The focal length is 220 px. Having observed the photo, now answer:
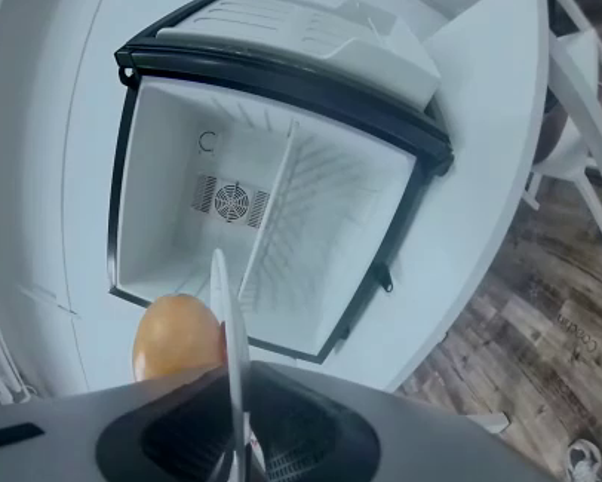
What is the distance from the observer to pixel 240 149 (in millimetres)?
478

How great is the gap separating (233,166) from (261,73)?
28.2 centimetres

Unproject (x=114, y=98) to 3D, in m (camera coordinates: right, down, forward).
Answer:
(-0.833, -0.704, 0.731)

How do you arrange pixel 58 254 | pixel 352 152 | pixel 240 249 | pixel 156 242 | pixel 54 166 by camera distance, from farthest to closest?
pixel 58 254 → pixel 54 166 → pixel 240 249 → pixel 156 242 → pixel 352 152

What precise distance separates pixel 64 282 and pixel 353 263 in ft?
5.871

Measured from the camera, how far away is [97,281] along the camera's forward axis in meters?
1.001

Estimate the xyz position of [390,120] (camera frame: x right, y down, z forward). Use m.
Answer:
(0.117, -0.149, 0.267)

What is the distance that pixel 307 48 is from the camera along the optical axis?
9.20 inches

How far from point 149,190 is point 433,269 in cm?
47.9

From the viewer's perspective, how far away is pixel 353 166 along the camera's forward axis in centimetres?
50.4

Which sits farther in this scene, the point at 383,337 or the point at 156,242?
the point at 156,242

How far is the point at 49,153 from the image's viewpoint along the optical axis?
28.97 inches

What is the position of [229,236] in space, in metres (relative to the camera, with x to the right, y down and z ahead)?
(-0.178, -0.012, 0.537)

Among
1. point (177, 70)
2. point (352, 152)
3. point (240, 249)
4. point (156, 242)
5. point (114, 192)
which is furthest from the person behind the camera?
point (240, 249)

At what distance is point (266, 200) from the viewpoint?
0.523 m

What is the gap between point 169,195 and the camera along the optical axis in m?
0.442

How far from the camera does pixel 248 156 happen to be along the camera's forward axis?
1.593 feet

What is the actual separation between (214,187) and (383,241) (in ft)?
1.259

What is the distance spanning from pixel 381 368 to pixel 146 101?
53.2 centimetres

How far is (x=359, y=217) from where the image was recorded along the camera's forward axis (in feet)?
1.415

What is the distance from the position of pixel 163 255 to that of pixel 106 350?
1528 mm

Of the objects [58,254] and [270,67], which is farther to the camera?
[58,254]

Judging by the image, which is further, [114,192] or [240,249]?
[240,249]
